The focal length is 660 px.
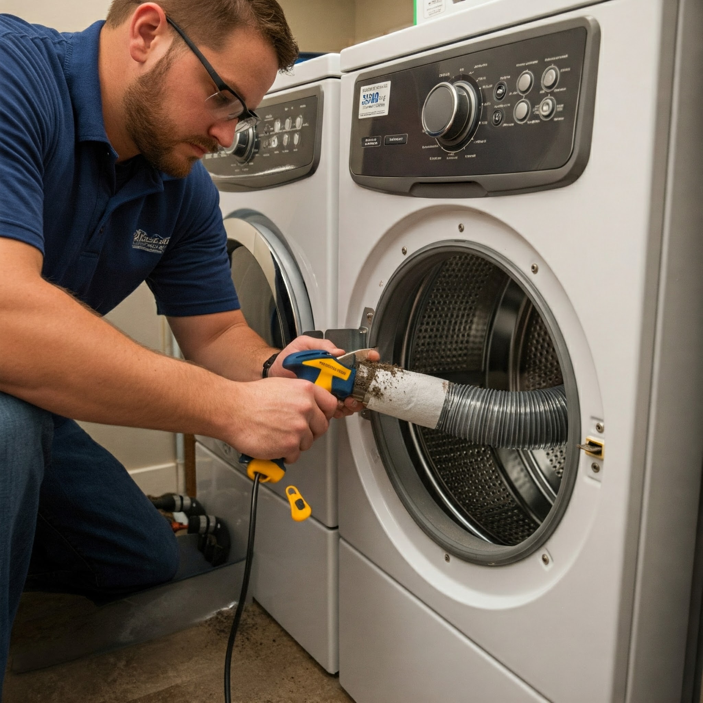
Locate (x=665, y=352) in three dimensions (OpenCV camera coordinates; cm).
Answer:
(30, 0, 63)

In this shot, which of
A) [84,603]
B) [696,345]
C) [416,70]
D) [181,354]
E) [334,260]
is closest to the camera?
[696,345]

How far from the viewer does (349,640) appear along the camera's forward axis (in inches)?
42.1

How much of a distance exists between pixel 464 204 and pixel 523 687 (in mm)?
558

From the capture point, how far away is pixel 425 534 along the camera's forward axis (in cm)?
90

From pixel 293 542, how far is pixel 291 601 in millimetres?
126

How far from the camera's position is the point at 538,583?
0.73 meters

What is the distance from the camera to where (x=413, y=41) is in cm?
82

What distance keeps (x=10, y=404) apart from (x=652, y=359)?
677 mm

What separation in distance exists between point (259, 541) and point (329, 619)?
0.86 feet

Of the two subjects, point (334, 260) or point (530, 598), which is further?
point (334, 260)

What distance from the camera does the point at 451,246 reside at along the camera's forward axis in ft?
2.60

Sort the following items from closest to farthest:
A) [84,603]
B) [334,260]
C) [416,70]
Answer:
[416,70]
[334,260]
[84,603]

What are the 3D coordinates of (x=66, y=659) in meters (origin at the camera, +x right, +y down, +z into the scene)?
(-0.51, 0.55, 1.18)

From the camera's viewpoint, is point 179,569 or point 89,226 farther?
point 179,569

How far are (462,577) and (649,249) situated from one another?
0.46 m

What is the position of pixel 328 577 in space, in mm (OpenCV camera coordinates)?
(-39, 377, 1103)

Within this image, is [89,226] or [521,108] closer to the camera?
[521,108]

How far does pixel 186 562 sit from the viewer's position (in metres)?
1.37

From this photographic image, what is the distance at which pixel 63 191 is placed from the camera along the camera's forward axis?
34.3 inches

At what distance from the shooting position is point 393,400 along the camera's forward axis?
2.77ft

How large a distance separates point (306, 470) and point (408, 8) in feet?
4.14

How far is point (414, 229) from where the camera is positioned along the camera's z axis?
849 mm
